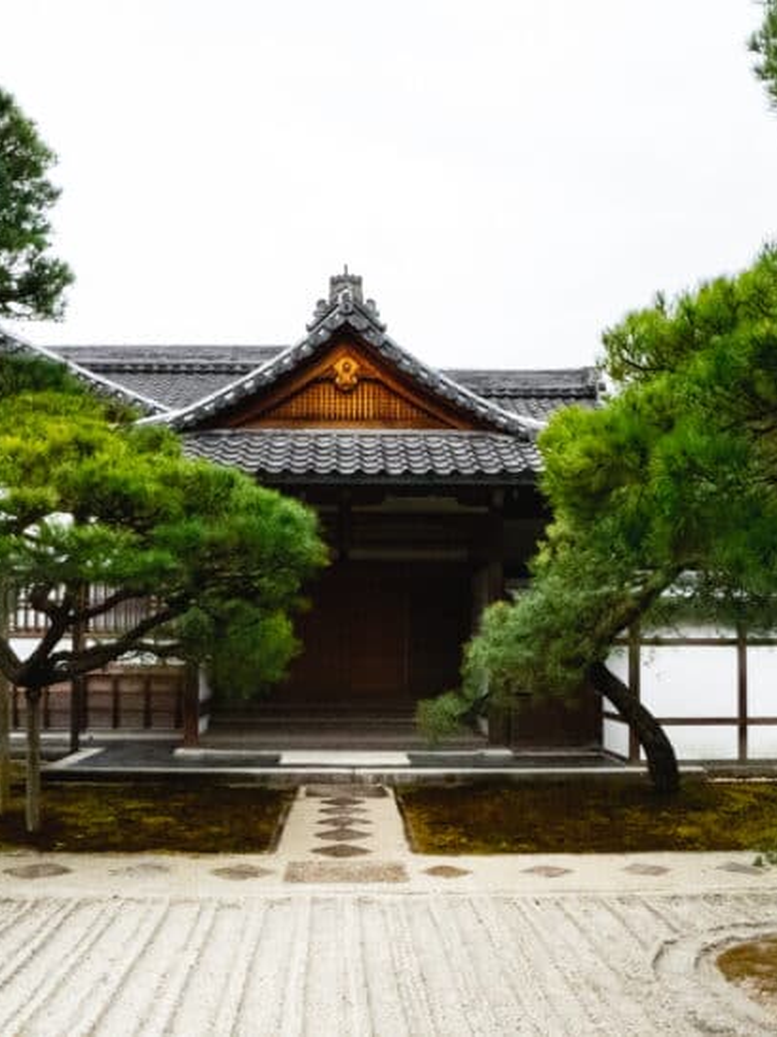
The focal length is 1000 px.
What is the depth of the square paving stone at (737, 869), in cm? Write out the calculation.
Edges: (718, 864), (763, 873)
Actual size ≈ 37.6 cm
Size in the image = √((763 - 718)² + (873 - 864)²) = 46 px
Depth = focal length · actual size / size in the image = 1000 · 37.6 / 46 = 817.4 cm
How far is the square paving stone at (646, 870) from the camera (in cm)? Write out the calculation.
Edges: (622, 868), (669, 871)
Actual size ≈ 38.8 cm
Size in the image = √((669 - 622)² + (871 - 868)²) = 47 px
Depth = focal length · actual size / size in the image = 1000 · 38.8 / 47 = 825.5 cm
